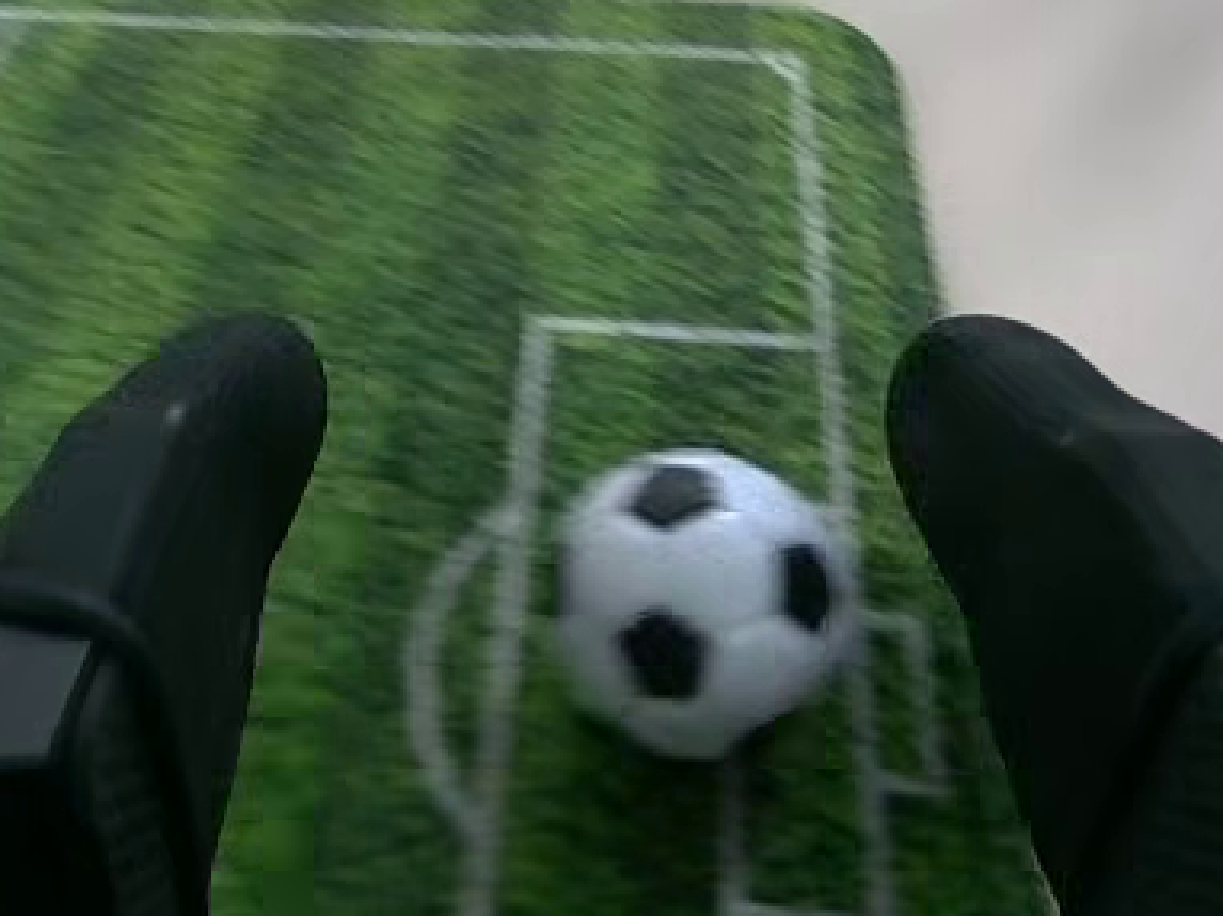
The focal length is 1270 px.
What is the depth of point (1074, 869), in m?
0.082
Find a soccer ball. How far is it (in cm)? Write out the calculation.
Position in the image: (705, 613)
Edges: (568, 676), (817, 514)
Apparent size = sqrt((817 - 568)**2 + (676 - 514)**2) = 297 px
True size ~ 2.4 cm
Depth = focal length * true size / apparent size = 1270 * 2.4 / 297 = 10.3 cm
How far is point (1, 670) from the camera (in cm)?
6.3
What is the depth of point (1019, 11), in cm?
18.4
